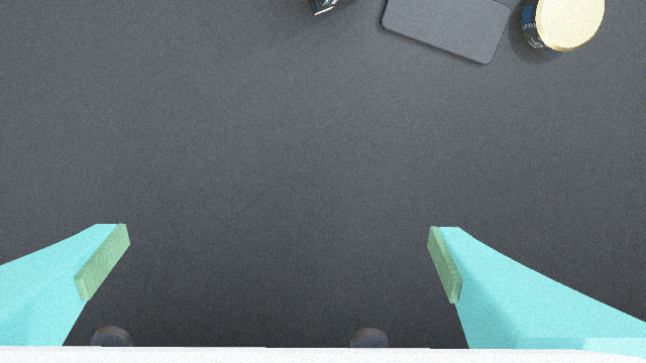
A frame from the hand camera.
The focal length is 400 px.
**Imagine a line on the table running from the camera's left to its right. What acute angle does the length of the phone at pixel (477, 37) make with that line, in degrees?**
17 deg

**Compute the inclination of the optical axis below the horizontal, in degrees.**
73 deg

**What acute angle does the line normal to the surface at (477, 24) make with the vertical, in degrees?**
0 deg

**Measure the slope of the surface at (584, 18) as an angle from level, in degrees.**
0 deg

